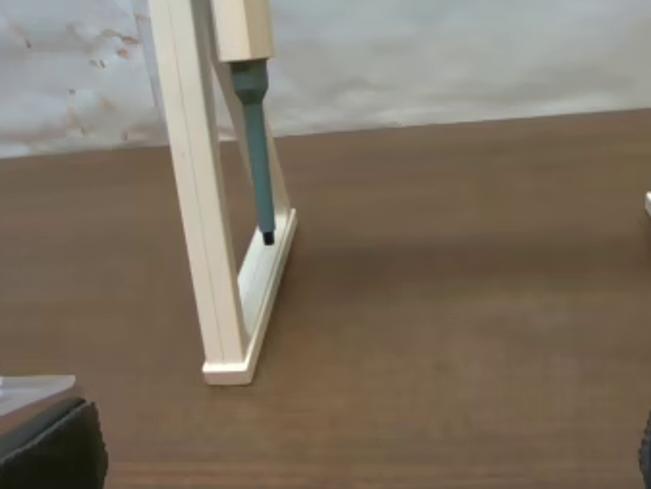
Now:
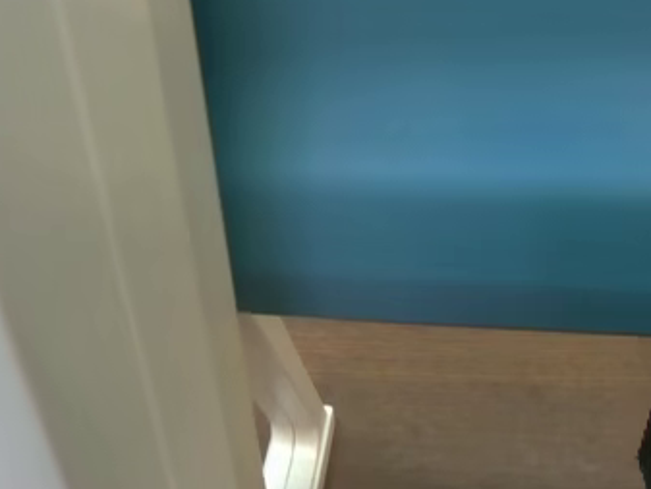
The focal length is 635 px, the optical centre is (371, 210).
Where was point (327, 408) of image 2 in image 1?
[292, 209]
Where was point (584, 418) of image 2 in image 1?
[454, 205]
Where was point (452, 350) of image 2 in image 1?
[376, 187]
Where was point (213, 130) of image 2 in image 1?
out of view
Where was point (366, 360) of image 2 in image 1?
[322, 194]
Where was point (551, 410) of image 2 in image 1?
[435, 204]
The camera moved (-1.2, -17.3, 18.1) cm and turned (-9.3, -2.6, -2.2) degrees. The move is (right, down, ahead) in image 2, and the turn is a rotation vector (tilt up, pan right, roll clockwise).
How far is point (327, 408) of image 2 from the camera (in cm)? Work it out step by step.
In image 1: (292, 209)
Lens distortion: small
With the camera's turn undone = (292, 209) rotated by (9.3, 2.6, 2.2) degrees = (322, 103)
Disparity in y = 103 - 408 = -305 px
Pixels from centre = 103 - 210 = -107 px
Depth = (focal length * move down - pixels from centre * move ahead) / disparity = (635 * (-17.3) - (-107) * 18.1) / (-305) = (-10985.5 - (-1936.7)) / (-305) = -9048.8 / (-305) = 29.7 cm
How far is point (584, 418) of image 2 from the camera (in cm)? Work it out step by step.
In image 1: (454, 205)
Lens distortion: small
With the camera's turn undone = (454, 205) rotated by (9.3, 2.6, 2.2) degrees = (487, 104)
Disparity in y = 104 - 418 = -314 px
Pixels from centre = 104 - 210 = -106 px
Depth = (focal length * move down - pixels from centre * move ahead) / disparity = (635 * (-17.3) - (-106) * 18.1) / (-314) = (-10985.5 - (-1918.6)) / (-314) = -9066.9 / (-314) = 28.9 cm
